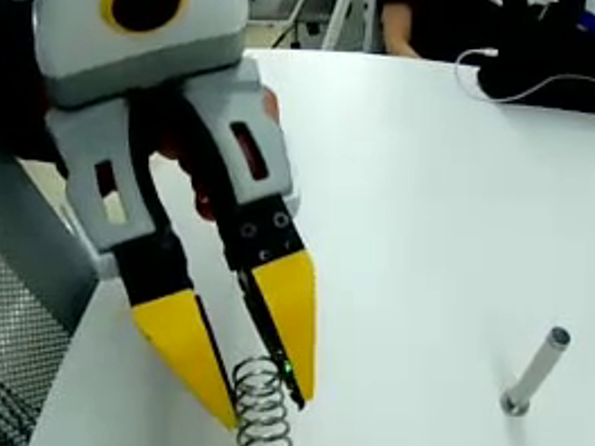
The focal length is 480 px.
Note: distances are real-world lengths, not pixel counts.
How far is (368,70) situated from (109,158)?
19.86 inches

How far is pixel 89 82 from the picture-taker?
0.469ft

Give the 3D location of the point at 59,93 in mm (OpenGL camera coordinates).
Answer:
(-80, 45, -143)

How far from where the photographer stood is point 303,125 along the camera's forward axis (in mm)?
459

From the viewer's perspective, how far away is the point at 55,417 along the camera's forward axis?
20.2 centimetres

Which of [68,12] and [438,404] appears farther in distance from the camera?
[438,404]

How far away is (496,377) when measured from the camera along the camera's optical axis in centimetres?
23.5

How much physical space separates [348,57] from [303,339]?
21.53 inches

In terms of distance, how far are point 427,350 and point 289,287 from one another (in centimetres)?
11.7

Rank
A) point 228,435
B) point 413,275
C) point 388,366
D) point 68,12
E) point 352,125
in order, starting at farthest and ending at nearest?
point 352,125 > point 413,275 > point 388,366 > point 228,435 > point 68,12

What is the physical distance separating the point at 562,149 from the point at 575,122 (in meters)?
0.108

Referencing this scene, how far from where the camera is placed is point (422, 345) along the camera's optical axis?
25.2 cm

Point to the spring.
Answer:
[264, 442]

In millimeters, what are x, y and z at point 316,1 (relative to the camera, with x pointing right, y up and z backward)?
(101, 1059, -2087)

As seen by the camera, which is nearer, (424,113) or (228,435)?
(228,435)

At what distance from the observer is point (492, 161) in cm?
42.3

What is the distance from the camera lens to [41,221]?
255mm

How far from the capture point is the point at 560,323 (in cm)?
26.6
